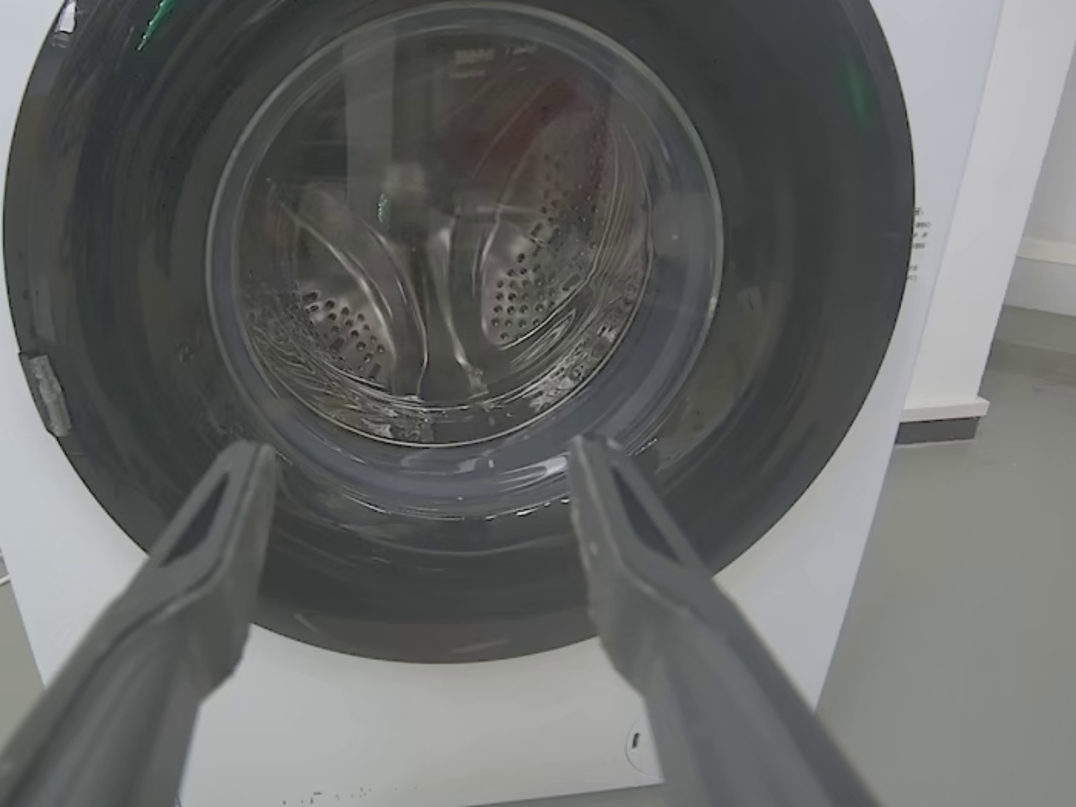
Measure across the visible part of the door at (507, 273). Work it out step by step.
Physical size ≈ 48.8 cm
Edge pixels: (6, 273), (904, 273)
Size in pixels = 904 − 6 = 898 px
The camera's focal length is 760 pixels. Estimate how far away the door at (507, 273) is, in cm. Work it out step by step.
Distance = focal length × physical size ÷ size in pixels = 760 × 48.8 ÷ 898 = 41.3 cm
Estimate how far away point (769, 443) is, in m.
0.47
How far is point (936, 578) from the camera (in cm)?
95.8
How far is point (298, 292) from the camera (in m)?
0.49
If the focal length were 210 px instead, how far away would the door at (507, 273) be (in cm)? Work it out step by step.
Distance = focal length × physical size ÷ size in pixels = 210 × 48.8 ÷ 898 = 11.4 cm
